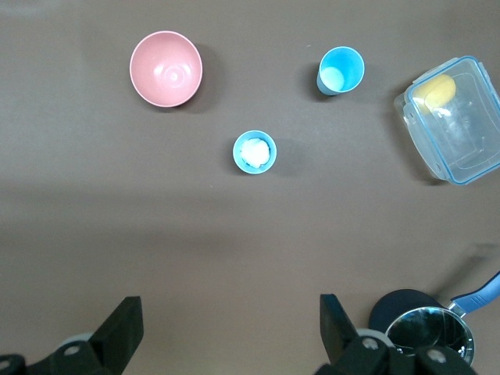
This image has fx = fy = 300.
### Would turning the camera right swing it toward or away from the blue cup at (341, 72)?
toward

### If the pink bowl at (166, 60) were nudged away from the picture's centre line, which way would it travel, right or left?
left

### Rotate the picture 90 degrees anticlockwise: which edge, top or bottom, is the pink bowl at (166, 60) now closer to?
bottom

